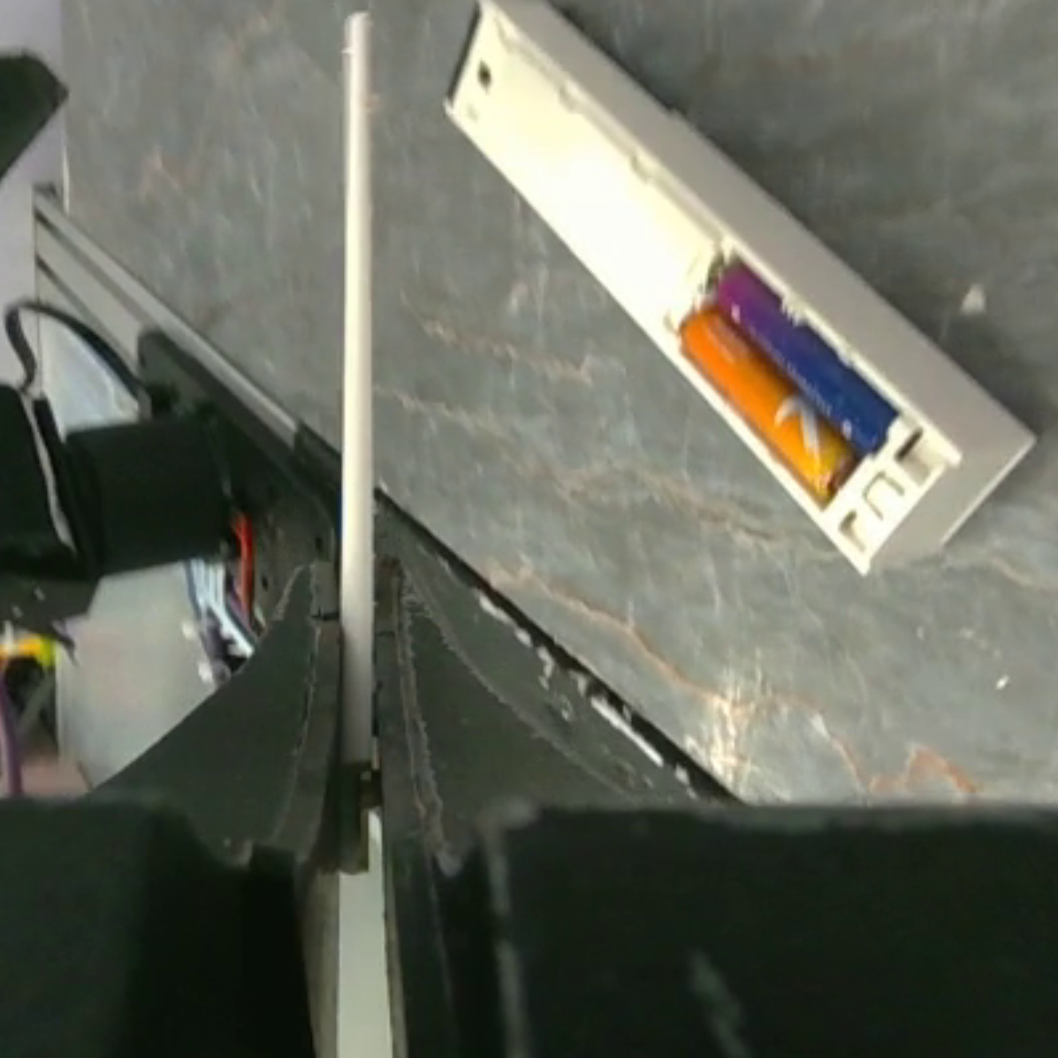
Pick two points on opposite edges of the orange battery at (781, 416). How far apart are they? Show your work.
True span ≈ 4.2 cm
Endpoints: (690, 318), (842, 481)
Span in pixels = √((842 − 690)² + (481 − 318)²) = 223 px
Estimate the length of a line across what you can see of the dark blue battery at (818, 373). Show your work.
True span ≈ 4.3 cm
Endpoints: (721, 276), (884, 439)
Span in pixels = √((884 − 721)² + (439 − 276)²) = 231 px
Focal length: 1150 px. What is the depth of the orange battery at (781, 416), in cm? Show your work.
Distance from the camera = focal length × true span ÷ span in pixels = 1150 × 4.2 ÷ 223 = 21.7 cm
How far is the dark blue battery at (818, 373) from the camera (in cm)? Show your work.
Distance from the camera = focal length × true span ÷ span in pixels = 1150 × 4.3 ÷ 231 = 21.4 cm
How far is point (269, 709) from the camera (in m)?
0.09
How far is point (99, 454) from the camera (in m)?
0.44
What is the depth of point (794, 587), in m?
0.24
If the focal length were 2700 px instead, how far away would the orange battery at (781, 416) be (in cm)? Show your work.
Distance from the camera = focal length × true span ÷ span in pixels = 2700 × 4.2 ÷ 223 = 50.9 cm
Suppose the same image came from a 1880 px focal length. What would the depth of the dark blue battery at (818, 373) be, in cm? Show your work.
Distance from the camera = focal length × true span ÷ span in pixels = 1880 × 4.3 ÷ 231 = 35.0 cm
